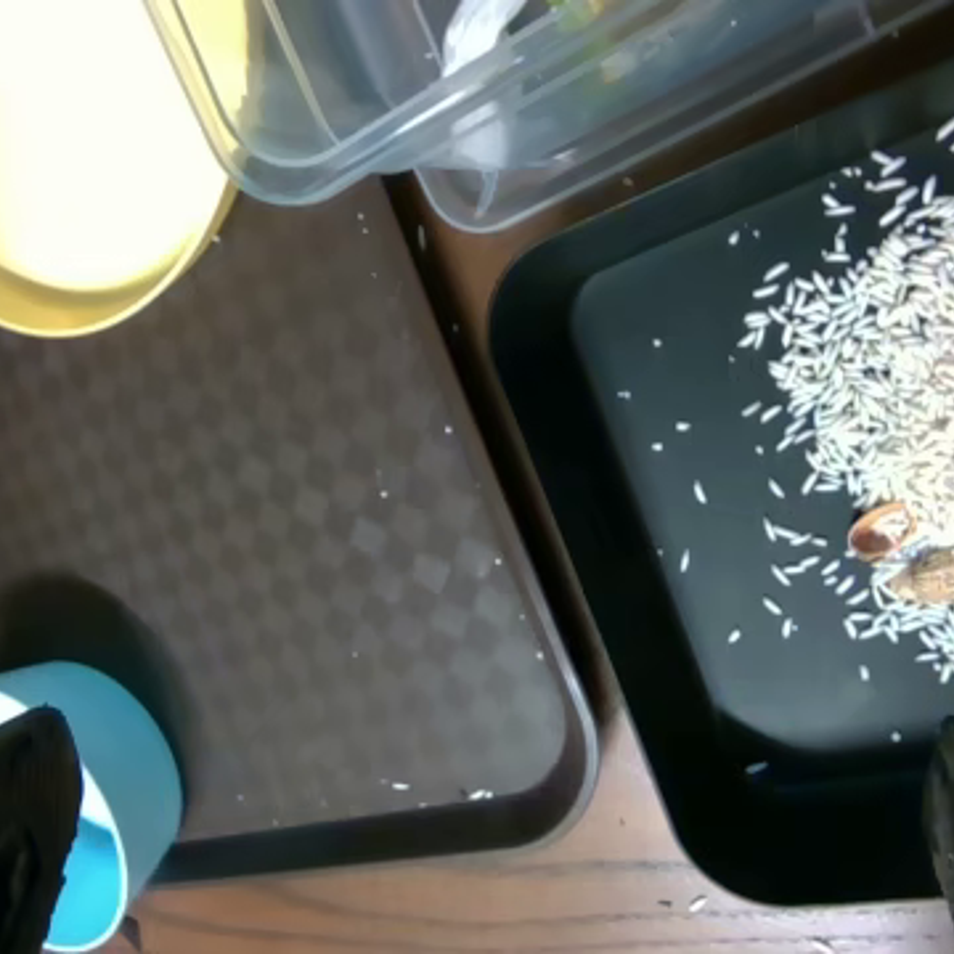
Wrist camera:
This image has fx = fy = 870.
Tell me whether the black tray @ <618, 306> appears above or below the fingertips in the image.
In the image, the black tray @ <618, 306> is above the fingertips.
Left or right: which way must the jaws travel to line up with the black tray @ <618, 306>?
I'd say right.
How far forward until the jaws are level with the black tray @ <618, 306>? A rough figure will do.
Approximately 7 in.
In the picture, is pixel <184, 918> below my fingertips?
Yes.
